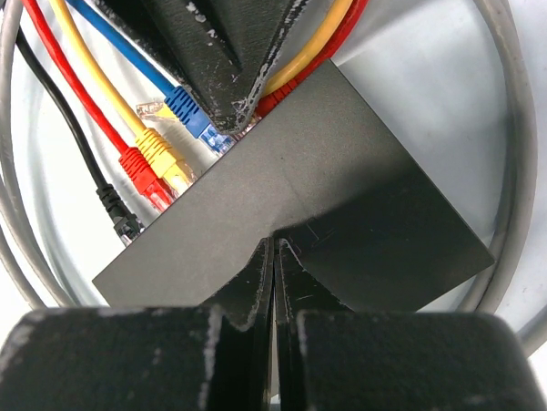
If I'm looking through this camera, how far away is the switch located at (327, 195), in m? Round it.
0.14 m.

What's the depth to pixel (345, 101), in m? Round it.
0.14 m.

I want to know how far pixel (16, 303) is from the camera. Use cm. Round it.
22 cm.

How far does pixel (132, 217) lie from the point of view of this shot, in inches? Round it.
7 in.

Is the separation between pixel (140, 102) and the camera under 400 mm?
Yes.

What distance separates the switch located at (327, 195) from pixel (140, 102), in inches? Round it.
4 in.

